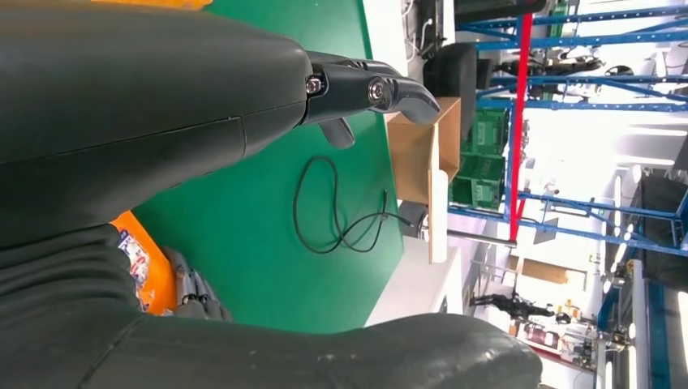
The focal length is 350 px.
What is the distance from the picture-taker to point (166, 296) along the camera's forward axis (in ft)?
1.078

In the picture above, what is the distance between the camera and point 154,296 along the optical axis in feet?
1.041
